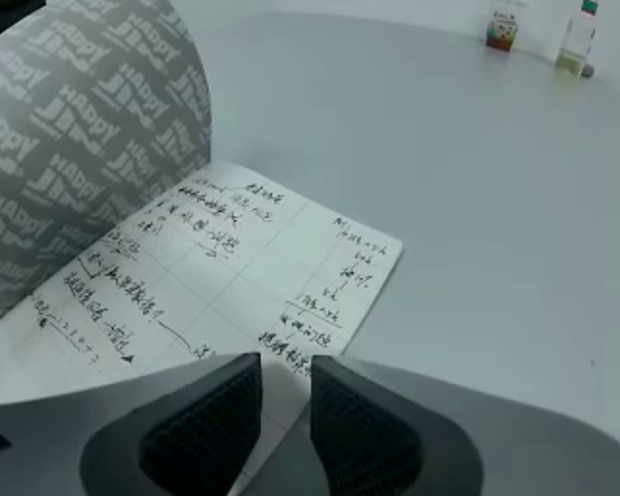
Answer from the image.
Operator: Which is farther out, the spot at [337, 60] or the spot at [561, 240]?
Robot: spot at [337, 60]
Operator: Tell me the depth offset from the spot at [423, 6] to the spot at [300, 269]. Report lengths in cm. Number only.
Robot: -47.2
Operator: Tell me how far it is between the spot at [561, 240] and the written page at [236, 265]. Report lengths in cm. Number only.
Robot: 20.3
